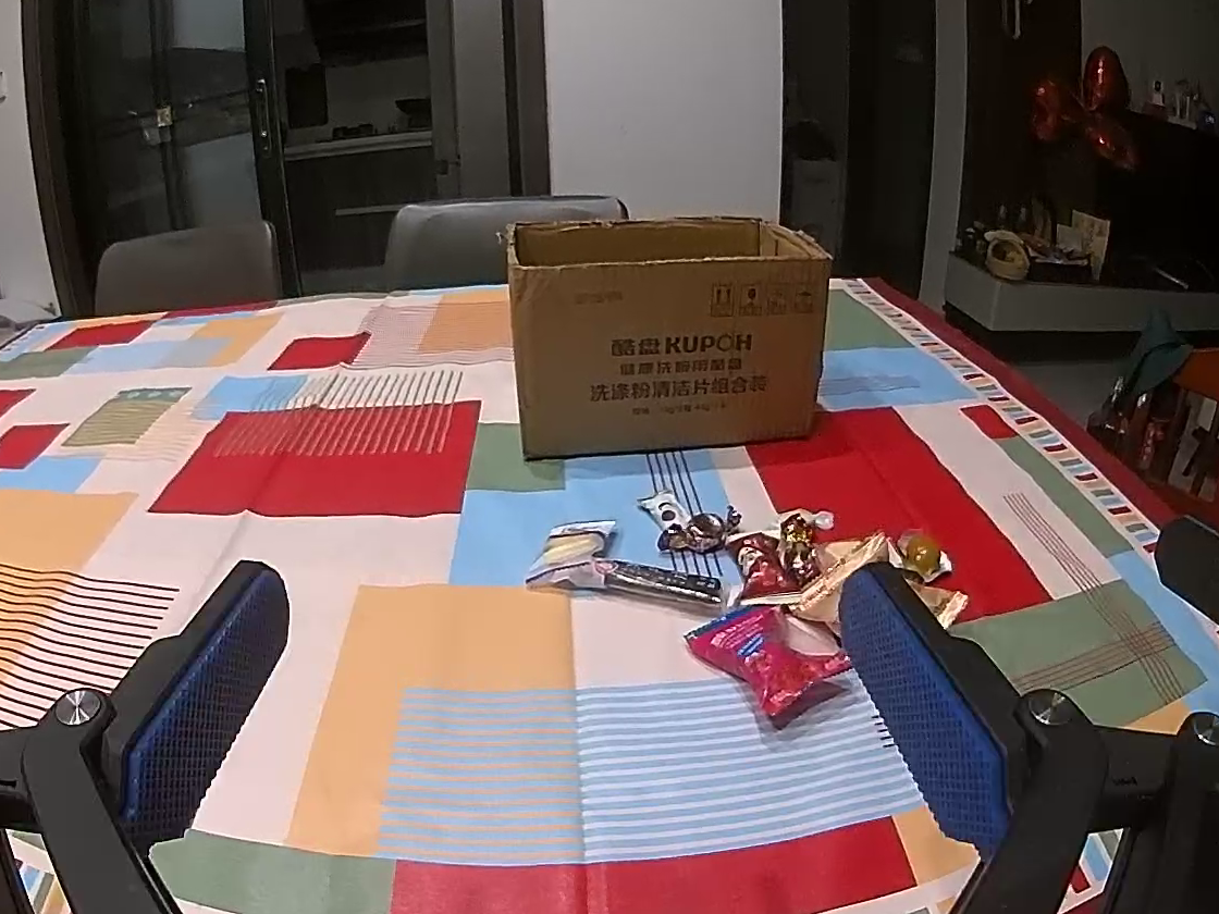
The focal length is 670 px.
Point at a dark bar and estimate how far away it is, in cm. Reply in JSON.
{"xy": [665, 579], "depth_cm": 35.3}
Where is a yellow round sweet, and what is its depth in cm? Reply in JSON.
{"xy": [921, 554], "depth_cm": 35.7}
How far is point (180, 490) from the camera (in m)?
0.469
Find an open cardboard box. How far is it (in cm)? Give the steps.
Position in the image: (667, 340)
Endpoints: (513, 342), (826, 324)
Span in pixels = √((826 − 513)² + (342 − 324)²) = 314 px
Actual span ≈ 22.9 cm
Depth = focal length × actual span / span in pixels = 670 × 22.9 / 314 = 48.9 cm
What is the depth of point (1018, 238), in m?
2.078
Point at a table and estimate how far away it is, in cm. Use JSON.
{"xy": [28, 508], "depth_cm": 43.4}
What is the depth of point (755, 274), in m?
0.446
